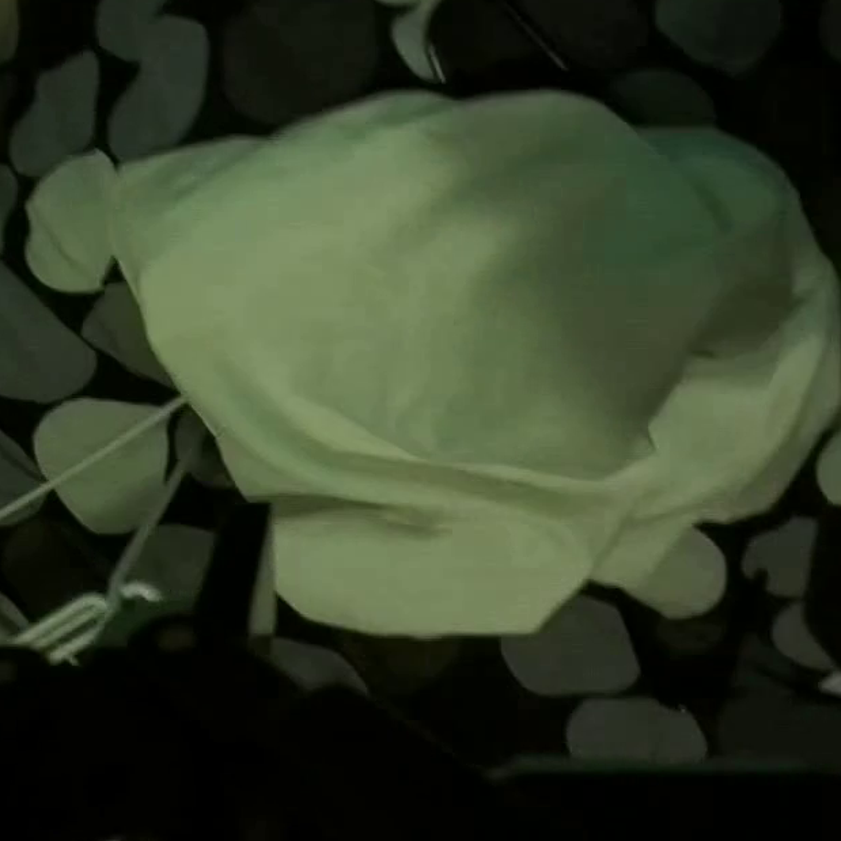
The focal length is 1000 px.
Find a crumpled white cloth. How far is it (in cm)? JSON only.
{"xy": [481, 345], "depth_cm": 40.6}
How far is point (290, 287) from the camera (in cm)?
45.2
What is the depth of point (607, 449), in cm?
40.2
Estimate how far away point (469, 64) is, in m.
0.450
